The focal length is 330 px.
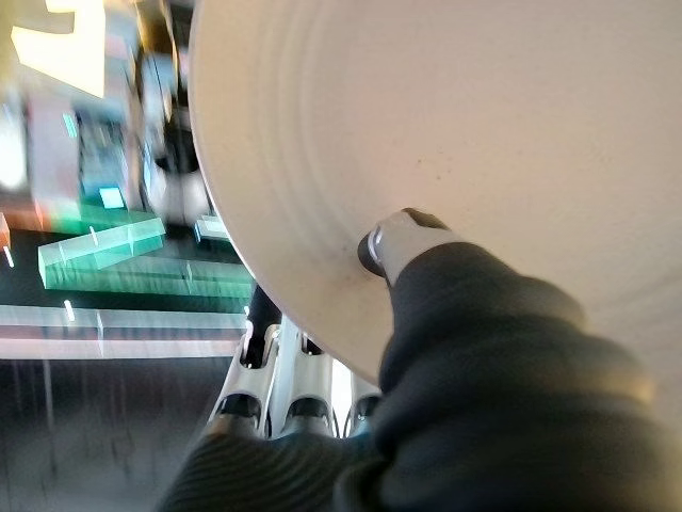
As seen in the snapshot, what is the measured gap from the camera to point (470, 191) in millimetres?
126

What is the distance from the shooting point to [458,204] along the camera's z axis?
0.415ft

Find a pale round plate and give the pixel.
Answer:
(480, 117)
